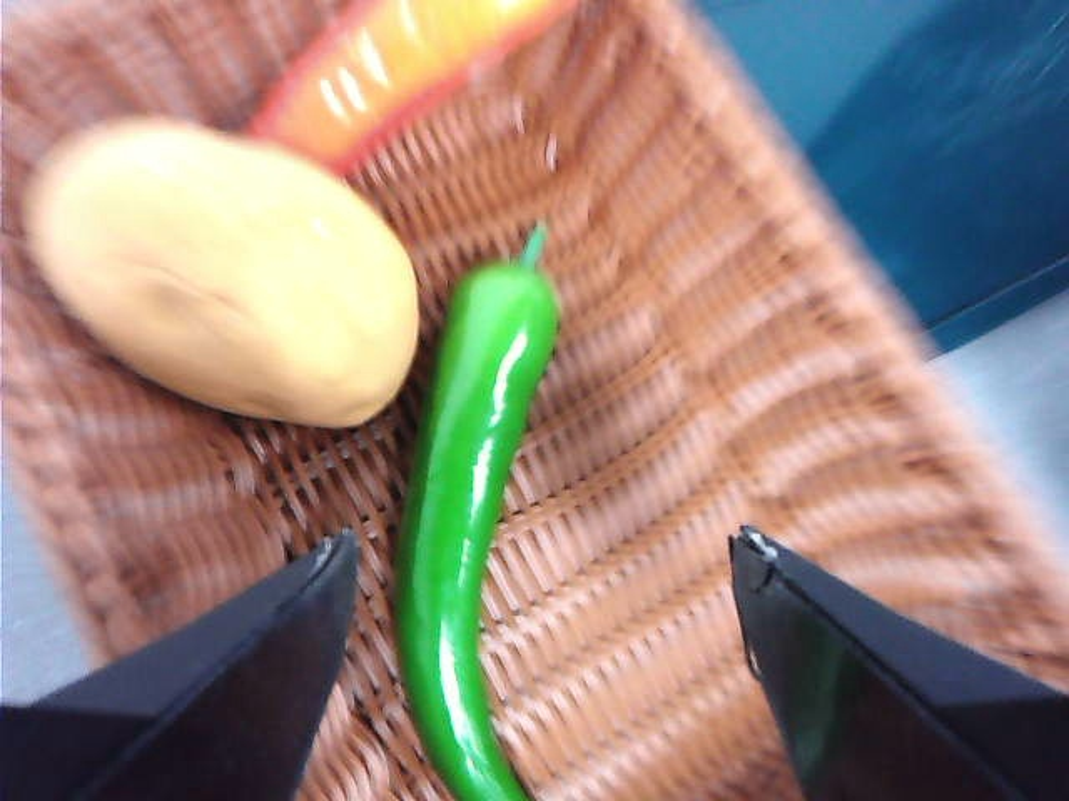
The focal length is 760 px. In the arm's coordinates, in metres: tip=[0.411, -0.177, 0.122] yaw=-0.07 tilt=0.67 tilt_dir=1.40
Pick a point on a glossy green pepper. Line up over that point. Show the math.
Glossy green pepper: pixel (470, 503)
Going straight down, the gripper lands at: (521, 591)
Error right in the picture: about -0.016 m
Error up in the picture: about 0.022 m
Picture right, in the arm's axes = (cos(yaw), sin(yaw)) = (cos(-0.07), sin(-0.07)) = (0.998, -0.070)
Picture up, in the arm's axes = (-sin(yaw), cos(yaw)) = (0.070, 0.998)
Move = error right * picture right + error up * picture up = -0.016 * (0.998, -0.070) + 0.022 * (0.070, 0.998) = (-0.014, 0.023) m
Goal = tip + move = (0.411, -0.177) + (-0.014, 0.023) = (0.397, -0.154) m
Length of the move = sqrt((-0.014)^2 + 0.023^2) = 0.027 m
Lined up before moving (within 0.02 m)? 0.027 >= 0.02, so no
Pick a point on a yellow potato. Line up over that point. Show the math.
Yellow potato: pixel (219, 276)
Going straight down, the gripper lands at: (521, 591)
Error right in the picture: about -0.074 m
Error up in the picture: about 0.069 m
Picture right, in the arm's axes = (cos(yaw), sin(yaw)) = (cos(-0.07), sin(-0.07)) = (0.998, -0.070)
Picture up, in the arm's axes = (-sin(yaw), cos(yaw)) = (0.070, 0.998)
Move = error right * picture right + error up * picture up = -0.074 * (0.998, -0.070) + 0.069 * (0.070, 0.998) = (-0.069, 0.074) m
Goal = tip + move = (0.411, -0.177) + (-0.069, 0.074) = (0.342, -0.103) m
Length of the move = sqrt((-0.069)^2 + 0.074^2) = 0.101 m
Lined up before moving (within 0.02 m)? 0.101 >= 0.02, so no
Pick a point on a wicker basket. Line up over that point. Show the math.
Wicker basket: pixel (702, 419)
Going straight down, the gripper lands at: (521, 591)
Error right in the picture: about 0.058 m
Error up in the picture: about 0.054 m
Picture right, in the arm's axes = (cos(yaw), sin(yaw)) = (cos(-0.07), sin(-0.07)) = (0.998, -0.070)
Picture up, in the arm's axes = (-sin(yaw), cos(yaw)) = (0.070, 0.998)
Move = error right * picture right + error up * picture up = 0.058 * (0.998, -0.070) + 0.054 * (0.070, 0.998) = (0.062, 0.050) m
Goal = tip + move = (0.411, -0.177) + (0.062, 0.050) = (0.473, -0.127) m
Length of the move = sqrt(0.062^2 + 0.050^2) = 0.080 m
Lined up before moving (within 0.02 m)? 0.080 >= 0.02, so no
